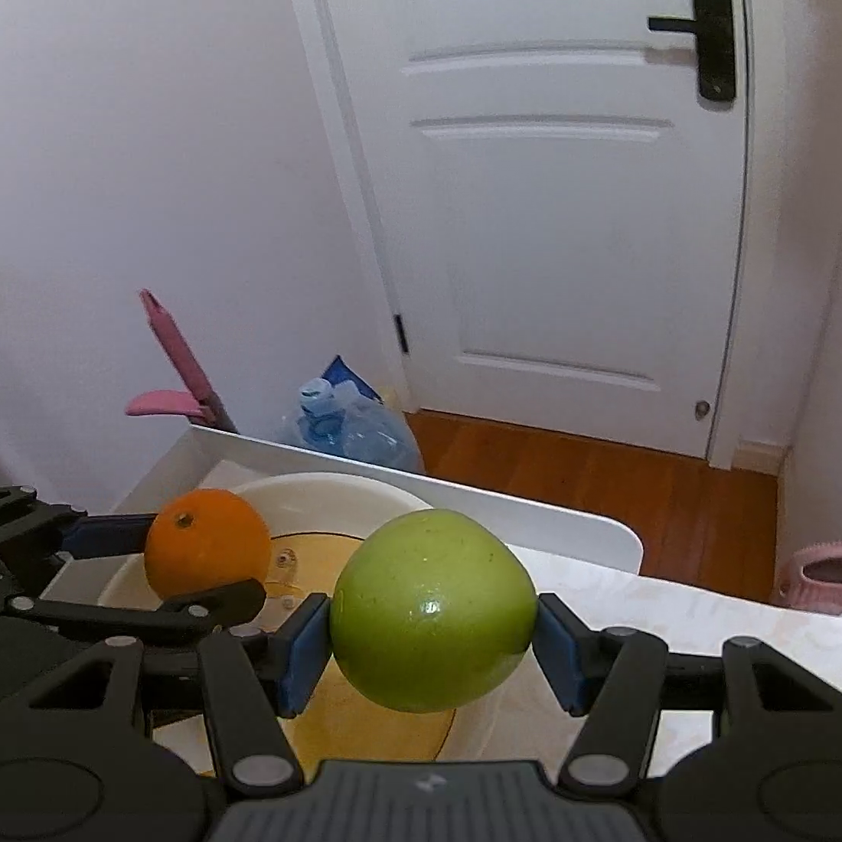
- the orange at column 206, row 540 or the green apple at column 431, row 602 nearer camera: green apple
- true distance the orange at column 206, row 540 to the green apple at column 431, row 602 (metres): 0.14
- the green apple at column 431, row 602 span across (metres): 0.05
